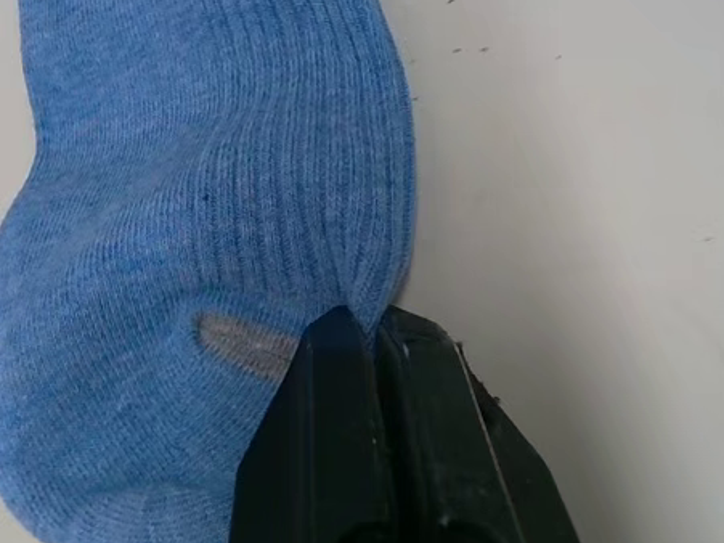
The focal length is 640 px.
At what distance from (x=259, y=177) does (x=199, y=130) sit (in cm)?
1.8

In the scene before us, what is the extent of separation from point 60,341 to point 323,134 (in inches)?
2.07

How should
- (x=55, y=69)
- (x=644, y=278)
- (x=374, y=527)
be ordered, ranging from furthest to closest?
(x=55, y=69)
(x=644, y=278)
(x=374, y=527)

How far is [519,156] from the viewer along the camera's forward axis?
10.5 centimetres

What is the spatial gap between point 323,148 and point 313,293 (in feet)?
0.078

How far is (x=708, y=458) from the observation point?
3.52 inches

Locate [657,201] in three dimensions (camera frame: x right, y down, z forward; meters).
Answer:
(0.045, -0.011, 0.100)

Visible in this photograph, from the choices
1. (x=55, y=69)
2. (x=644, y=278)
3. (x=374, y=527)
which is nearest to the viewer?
(x=374, y=527)

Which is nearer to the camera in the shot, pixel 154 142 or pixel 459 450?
pixel 459 450

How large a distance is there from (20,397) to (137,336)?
0.020 metres

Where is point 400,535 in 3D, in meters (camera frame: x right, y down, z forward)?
(0.004, 0.026, 0.063)

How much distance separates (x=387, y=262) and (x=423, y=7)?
0.051 meters

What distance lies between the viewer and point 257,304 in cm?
9.5

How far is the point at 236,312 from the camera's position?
0.312 ft

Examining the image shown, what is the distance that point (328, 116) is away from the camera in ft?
0.340

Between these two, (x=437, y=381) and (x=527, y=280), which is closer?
(x=437, y=381)

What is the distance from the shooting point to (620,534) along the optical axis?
0.293ft

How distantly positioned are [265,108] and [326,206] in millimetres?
22

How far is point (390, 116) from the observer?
0.105 m

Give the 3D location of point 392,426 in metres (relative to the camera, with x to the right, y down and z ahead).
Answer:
(0.003, 0.017, 0.071)

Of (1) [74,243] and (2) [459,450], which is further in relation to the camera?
(1) [74,243]

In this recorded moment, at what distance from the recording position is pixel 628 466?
0.300ft

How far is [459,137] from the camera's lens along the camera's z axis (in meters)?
0.107
